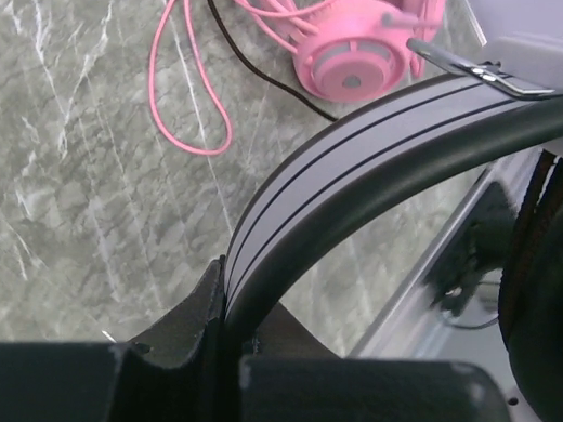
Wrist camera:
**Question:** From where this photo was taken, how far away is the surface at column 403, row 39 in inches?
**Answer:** roughly 13.8 inches

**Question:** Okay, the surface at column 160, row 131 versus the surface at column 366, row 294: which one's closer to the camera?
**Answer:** the surface at column 160, row 131

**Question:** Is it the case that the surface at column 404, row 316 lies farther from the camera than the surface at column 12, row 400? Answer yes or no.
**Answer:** yes

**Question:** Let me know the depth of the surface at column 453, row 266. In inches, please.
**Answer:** roughly 20.2 inches

